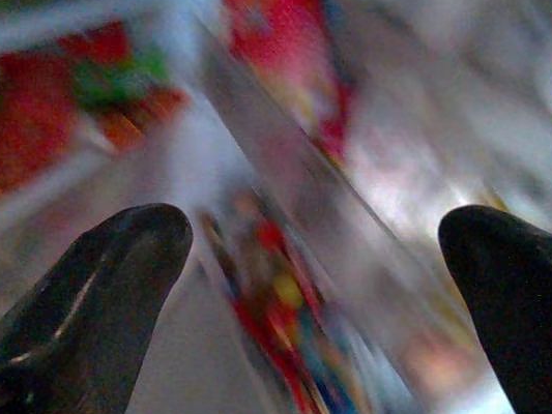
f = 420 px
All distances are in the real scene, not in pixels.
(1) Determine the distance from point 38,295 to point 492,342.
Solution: 0.084 m
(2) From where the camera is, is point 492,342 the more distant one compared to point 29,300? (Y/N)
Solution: Y
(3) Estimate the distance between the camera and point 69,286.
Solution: 0.065 m
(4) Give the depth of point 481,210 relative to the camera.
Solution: 0.090 m
